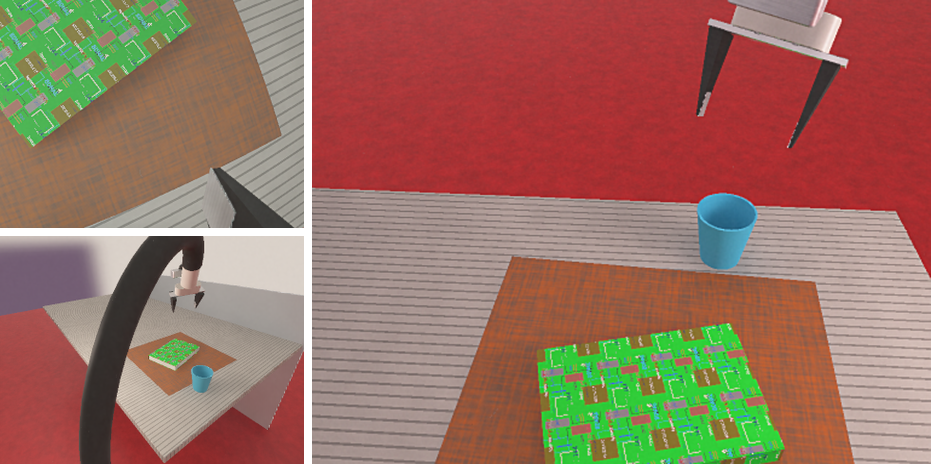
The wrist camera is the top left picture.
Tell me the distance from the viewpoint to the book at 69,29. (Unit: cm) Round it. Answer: I'd say 37 centimetres.
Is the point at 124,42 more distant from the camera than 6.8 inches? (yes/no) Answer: yes
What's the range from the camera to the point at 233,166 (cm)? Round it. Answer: 45 centimetres, roughly.
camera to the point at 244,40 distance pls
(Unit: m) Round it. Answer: Roughly 0.46 metres.
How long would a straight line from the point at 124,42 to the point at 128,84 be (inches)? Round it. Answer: Estimated: 2 inches.
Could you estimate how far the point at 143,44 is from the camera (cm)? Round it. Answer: Looks like 39 centimetres.
